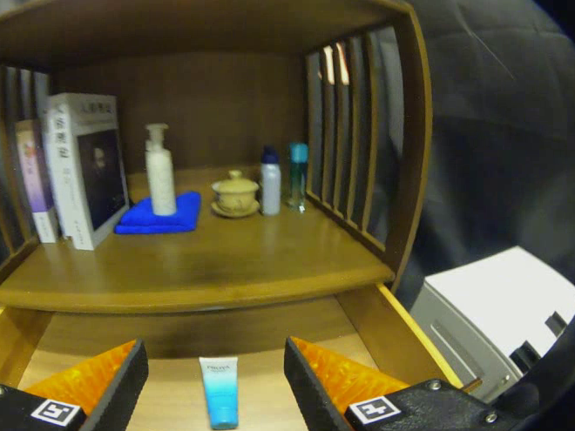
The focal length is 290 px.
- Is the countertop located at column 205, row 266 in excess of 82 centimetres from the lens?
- nope
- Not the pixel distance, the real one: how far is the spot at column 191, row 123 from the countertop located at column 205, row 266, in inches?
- 13.8 inches
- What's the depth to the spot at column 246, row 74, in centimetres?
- 51.6 centimetres
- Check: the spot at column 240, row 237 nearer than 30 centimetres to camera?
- nope
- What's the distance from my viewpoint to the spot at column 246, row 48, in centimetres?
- 46.3 centimetres
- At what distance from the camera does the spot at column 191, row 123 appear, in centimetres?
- 52.1 centimetres
